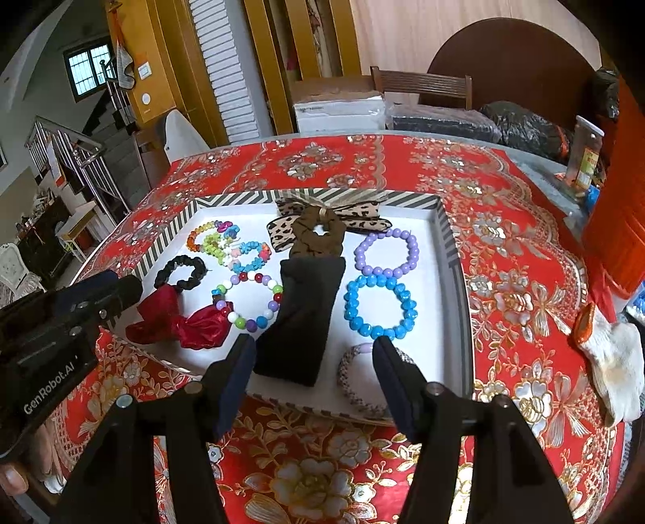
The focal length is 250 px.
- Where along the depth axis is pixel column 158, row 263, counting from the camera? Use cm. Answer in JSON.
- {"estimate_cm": 27.1}
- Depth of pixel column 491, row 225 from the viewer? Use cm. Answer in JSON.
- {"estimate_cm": 24.5}
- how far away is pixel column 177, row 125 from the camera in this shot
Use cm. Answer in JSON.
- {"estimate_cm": 88.5}
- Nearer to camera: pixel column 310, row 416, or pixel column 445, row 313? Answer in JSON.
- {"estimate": "pixel column 310, row 416"}
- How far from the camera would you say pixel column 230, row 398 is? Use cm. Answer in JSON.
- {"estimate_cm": 7.8}
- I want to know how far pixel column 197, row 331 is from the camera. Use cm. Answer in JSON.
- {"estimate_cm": 19.3}
